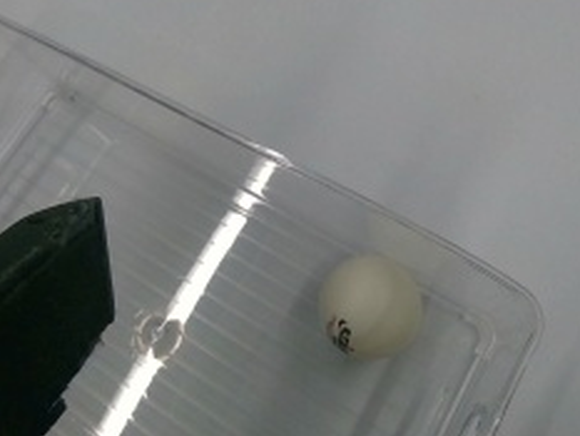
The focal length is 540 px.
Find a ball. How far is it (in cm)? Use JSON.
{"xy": [369, 302], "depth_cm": 19.8}
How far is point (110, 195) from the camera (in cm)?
27.1
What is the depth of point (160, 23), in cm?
30.1
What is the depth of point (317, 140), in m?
0.269
